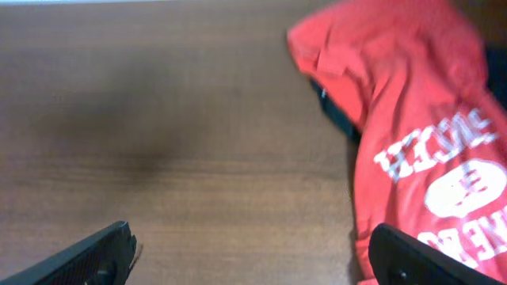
[request] Estimate how far the red shirt at pixel (390,52) sits to the left or right of the gripper tips.
[reply] right 8.9 inches
[request] Which way in the onboard image, up or down, gets the tool pointing at the red shirt at pixel (390,52)?
[reply] up
[request] how far in front of the tool tip is the red shirt at pixel (390,52), along the approach
[reply] 14.7 inches
